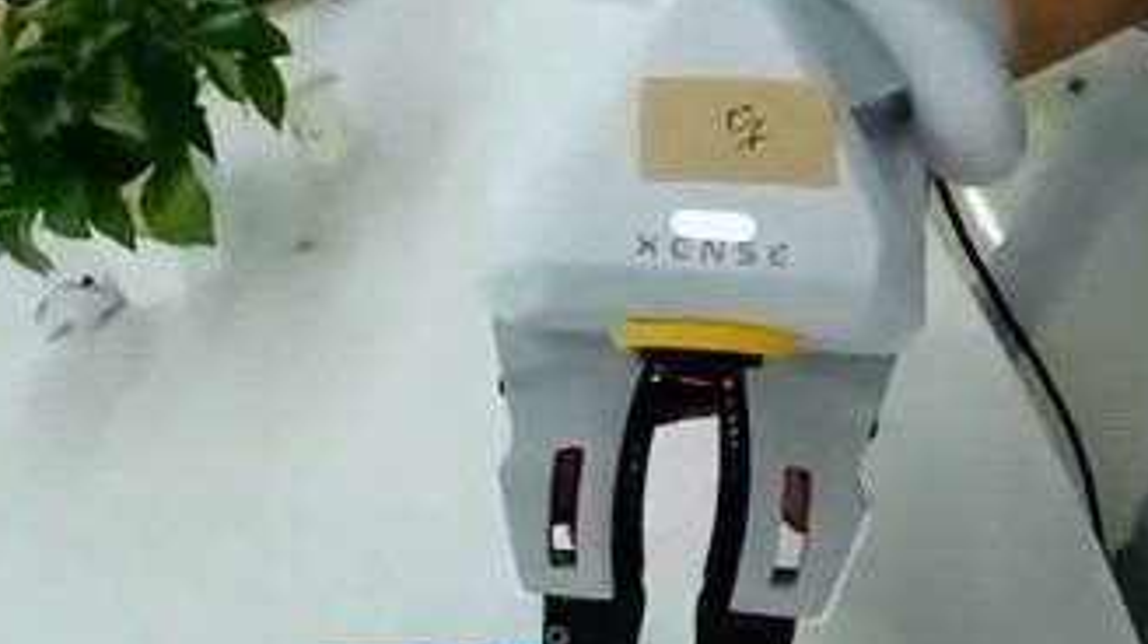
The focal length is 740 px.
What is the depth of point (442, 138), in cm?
67.9
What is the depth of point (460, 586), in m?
0.33
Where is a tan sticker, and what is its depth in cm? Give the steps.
Pixel: (708, 127)
Opposite edges: (640, 127), (833, 135)
Apparent size = sqrt((833 - 640)**2 + (135 - 127)**2) = 193 px
Real size ~ 2.5 cm
Distance from the camera = focal length * real size / apparent size = 740 * 2.5 / 193 = 9.6 cm
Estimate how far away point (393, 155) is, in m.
0.67
